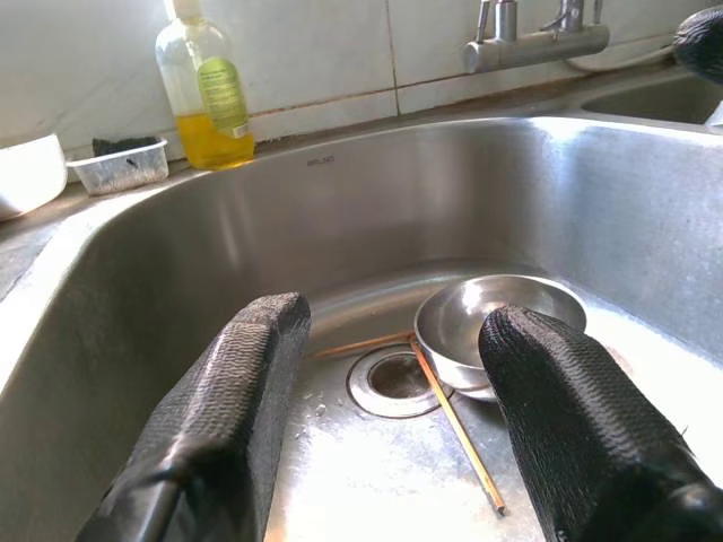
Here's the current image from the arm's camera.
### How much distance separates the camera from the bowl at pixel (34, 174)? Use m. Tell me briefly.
It's about 0.366 m away.

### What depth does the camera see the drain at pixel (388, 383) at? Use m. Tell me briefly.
Estimated at 0.438 m.

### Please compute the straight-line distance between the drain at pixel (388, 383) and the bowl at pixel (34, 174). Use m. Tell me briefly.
0.349 m or so.

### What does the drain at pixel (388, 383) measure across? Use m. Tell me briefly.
About 0.072 m, judging by the image.

